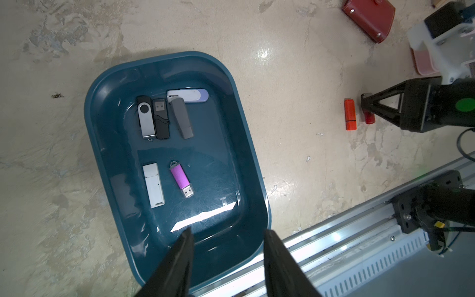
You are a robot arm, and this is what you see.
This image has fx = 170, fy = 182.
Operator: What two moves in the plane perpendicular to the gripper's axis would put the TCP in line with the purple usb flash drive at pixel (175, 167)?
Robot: 78mm left, then 46mm down
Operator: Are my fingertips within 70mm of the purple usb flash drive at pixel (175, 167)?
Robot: no
